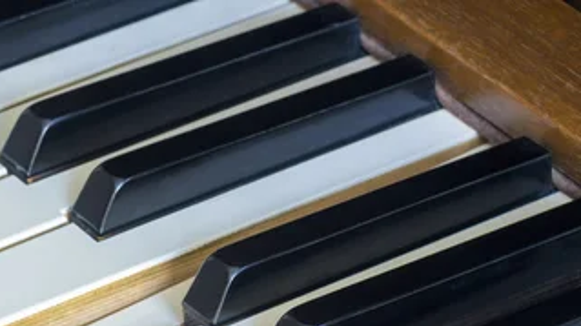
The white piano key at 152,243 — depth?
0.688 meters
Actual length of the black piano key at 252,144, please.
0.093 meters
